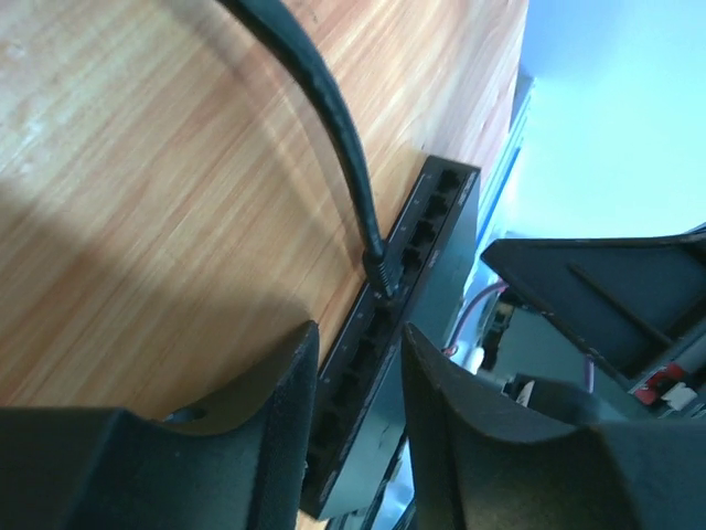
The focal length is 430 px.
Depth check: which is nearer the camera, point (x=356, y=304) or point (x=74, y=251)?
a: point (x=74, y=251) b: point (x=356, y=304)
a
Quick check: how far is point (x=470, y=105) from point (x=51, y=359)?
a: 382 mm b: 229 mm
b
how far between point (x=356, y=304) and point (x=109, y=138)
a: 125 mm b: 257 mm
a
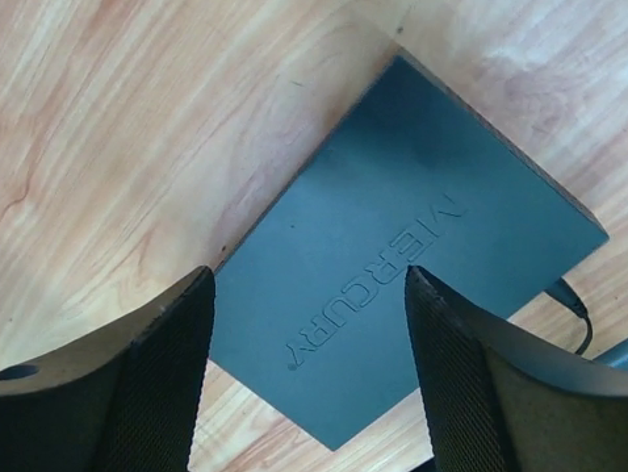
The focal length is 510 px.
Depth check: which is nearer the camera, point (x=118, y=78) or point (x=535, y=21)?
a: point (x=535, y=21) b: point (x=118, y=78)
a
Quick check: how far is point (x=535, y=21) from point (x=390, y=187)?
a: 77 mm b: 36 mm c: 161 mm
a
how far between point (x=254, y=260) and point (x=118, y=78)
a: 97 mm b: 190 mm
a
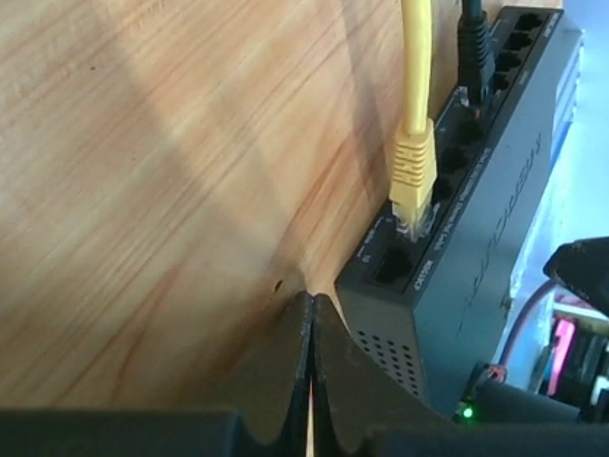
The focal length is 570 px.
Depth check: which is nearer the camera, point (x=302, y=100) or point (x=40, y=293)?
a: point (x=40, y=293) b: point (x=302, y=100)
a
Quick check: how far is point (x=233, y=290) from point (x=302, y=100)?
a: 45 mm b: 78 mm
a
how far between point (x=157, y=352) and point (x=40, y=293)
a: 4 mm b: 8 mm c: 30 mm d: 16 mm
c
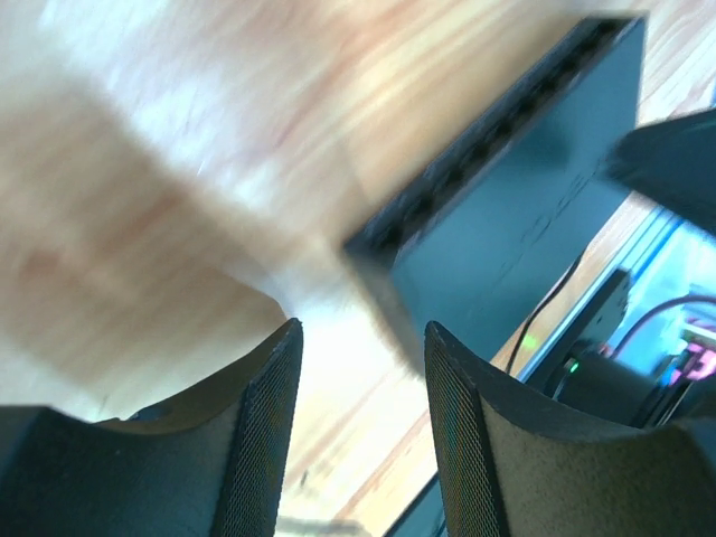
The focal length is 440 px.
Depth check: which is nearer the camera, point (x=103, y=142) or point (x=285, y=320)?
a: point (x=285, y=320) b: point (x=103, y=142)
b
Quick check: how far is point (x=285, y=320) from point (x=103, y=142)?
a: 189 mm b: 121 mm c: 78 mm
c
how far between point (x=528, y=158) and point (x=534, y=451)
a: 84 mm b: 133 mm
b
